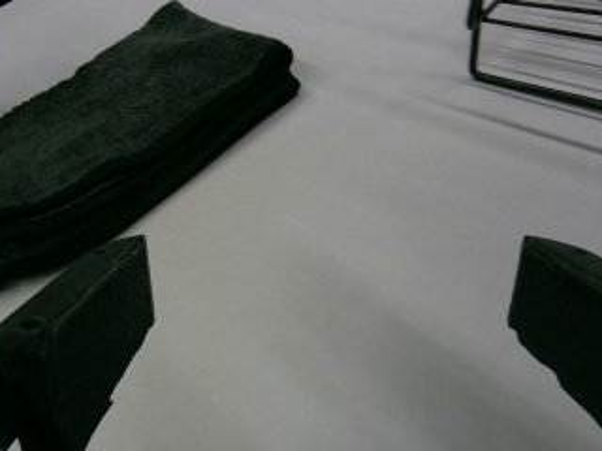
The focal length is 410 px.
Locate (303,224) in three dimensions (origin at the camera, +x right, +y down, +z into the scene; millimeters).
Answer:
(1, 0, 186)

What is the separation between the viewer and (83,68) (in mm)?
285

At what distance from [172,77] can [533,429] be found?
0.803 feet

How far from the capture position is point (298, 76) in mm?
257

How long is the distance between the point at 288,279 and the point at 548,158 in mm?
125

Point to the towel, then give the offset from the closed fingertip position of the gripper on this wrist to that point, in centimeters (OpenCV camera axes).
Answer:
(111,141), offset (-11.0, -5.2, 10.8)

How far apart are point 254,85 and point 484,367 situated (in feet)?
0.59

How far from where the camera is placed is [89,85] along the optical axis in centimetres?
26.8

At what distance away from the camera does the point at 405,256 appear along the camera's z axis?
166mm

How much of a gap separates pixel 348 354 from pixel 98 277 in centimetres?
9.8

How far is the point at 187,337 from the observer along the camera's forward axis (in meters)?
0.16

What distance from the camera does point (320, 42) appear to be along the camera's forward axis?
0.28 metres

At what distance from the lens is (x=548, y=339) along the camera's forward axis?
8.4 cm

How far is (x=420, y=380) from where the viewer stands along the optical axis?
13.7 centimetres

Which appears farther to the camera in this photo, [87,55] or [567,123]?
[87,55]

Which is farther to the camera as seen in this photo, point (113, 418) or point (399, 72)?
point (399, 72)

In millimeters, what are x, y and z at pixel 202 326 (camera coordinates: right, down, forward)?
(-40, 41, 166)

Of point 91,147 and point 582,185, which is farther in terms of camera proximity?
point 91,147
